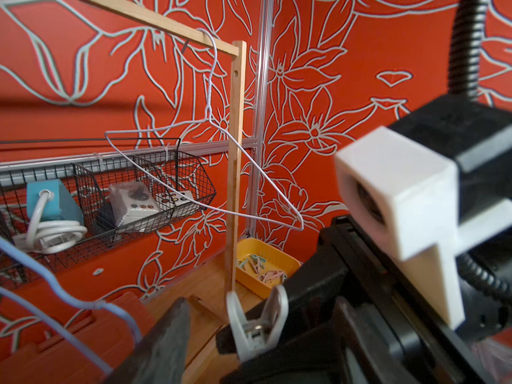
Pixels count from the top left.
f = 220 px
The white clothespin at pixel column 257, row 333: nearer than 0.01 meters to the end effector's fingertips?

no

